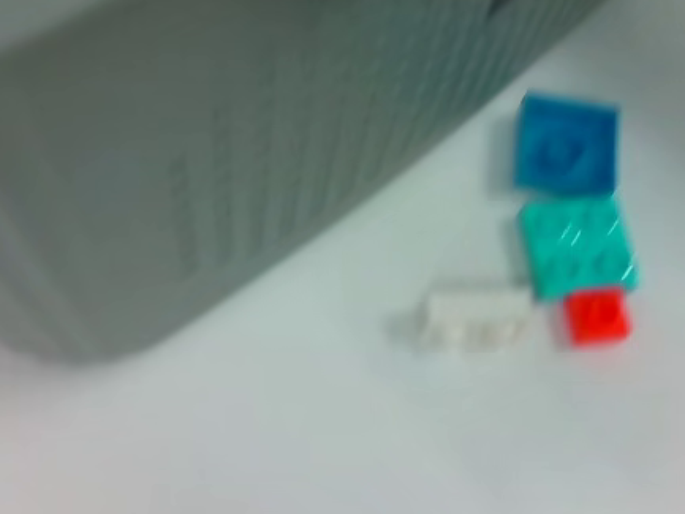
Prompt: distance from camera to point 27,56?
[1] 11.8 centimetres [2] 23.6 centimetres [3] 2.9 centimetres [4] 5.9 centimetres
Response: [1] 11.8 centimetres

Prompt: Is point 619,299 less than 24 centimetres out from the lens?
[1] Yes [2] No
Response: [2] No

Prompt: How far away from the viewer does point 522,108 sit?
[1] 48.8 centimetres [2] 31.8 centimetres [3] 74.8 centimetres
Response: [2] 31.8 centimetres

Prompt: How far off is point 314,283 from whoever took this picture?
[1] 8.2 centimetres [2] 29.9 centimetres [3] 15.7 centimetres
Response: [2] 29.9 centimetres

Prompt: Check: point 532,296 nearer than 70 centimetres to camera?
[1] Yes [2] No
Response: [1] Yes

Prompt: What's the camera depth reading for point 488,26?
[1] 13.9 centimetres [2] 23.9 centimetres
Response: [2] 23.9 centimetres

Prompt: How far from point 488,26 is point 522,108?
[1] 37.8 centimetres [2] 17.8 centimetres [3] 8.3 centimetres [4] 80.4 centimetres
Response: [3] 8.3 centimetres

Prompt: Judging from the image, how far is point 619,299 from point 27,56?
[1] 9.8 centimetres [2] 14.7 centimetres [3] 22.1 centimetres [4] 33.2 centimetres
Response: [3] 22.1 centimetres

